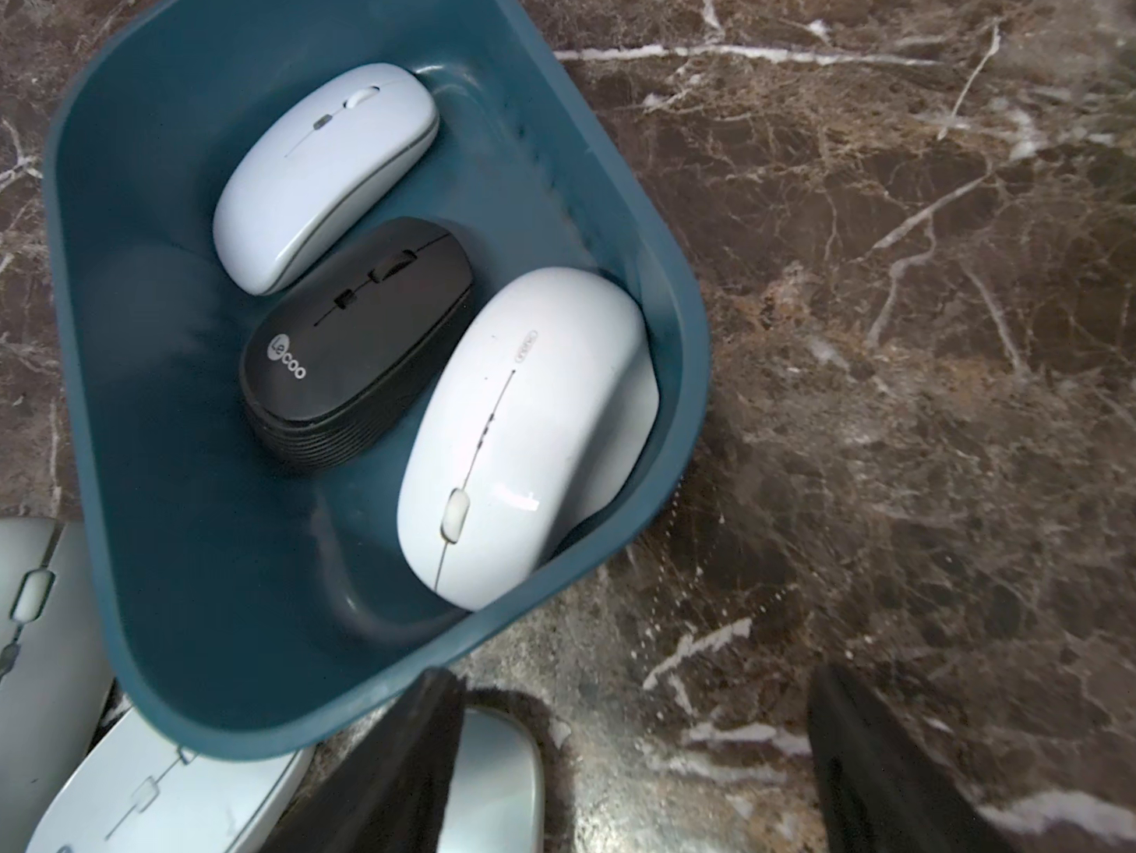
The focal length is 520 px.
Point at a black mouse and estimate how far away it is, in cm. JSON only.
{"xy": [361, 343], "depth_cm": 17.9}
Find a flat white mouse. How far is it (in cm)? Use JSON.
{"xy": [326, 171], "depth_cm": 20.9}
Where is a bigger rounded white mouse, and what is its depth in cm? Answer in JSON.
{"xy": [523, 432], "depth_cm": 15.5}
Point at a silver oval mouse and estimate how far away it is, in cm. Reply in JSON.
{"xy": [499, 780], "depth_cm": 14.7}
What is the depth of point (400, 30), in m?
0.228
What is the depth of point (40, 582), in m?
0.188
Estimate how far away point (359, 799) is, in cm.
6.4
